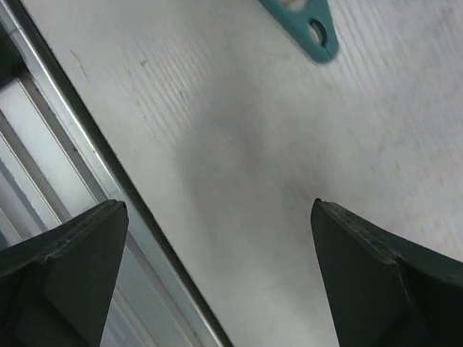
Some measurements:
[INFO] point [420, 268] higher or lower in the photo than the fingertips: lower
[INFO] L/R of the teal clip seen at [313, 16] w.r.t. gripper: right
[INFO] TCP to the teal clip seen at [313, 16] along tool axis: 72 mm
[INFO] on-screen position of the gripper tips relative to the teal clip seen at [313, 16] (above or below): below
